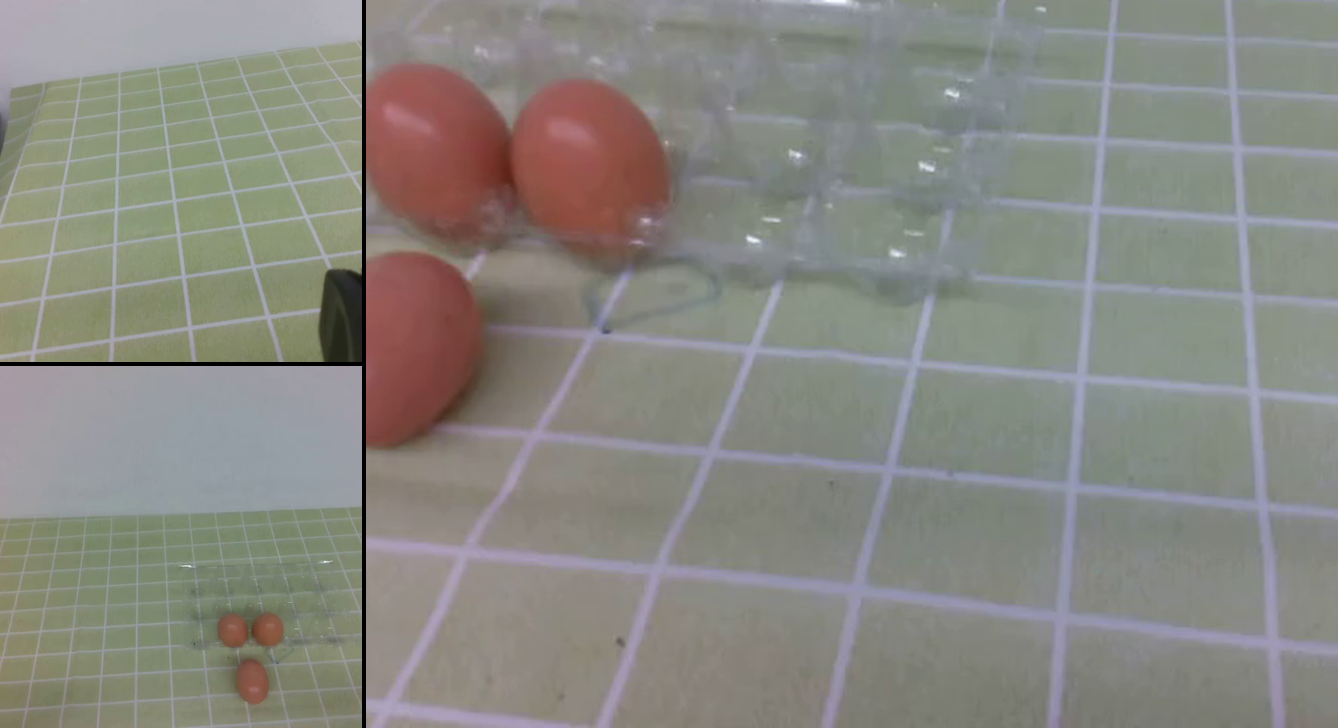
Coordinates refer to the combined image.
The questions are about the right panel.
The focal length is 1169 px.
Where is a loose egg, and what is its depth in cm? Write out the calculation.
Position in the image: (411, 344)
Opposite edges: (425, 254), (425, 431)
Size in pixels = 431 - 254 = 177 px
True size ~ 4.6 cm
Depth = focal length * true size / size in pixels = 1169 * 4.6 / 177 = 30.4 cm
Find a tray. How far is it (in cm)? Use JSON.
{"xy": [849, 130], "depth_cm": 43.3}
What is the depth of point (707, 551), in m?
0.29
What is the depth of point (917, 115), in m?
0.44
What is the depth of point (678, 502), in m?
0.30
